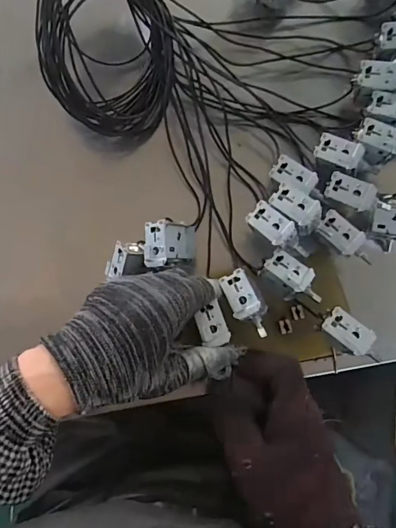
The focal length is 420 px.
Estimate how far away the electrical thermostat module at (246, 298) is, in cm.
33.9
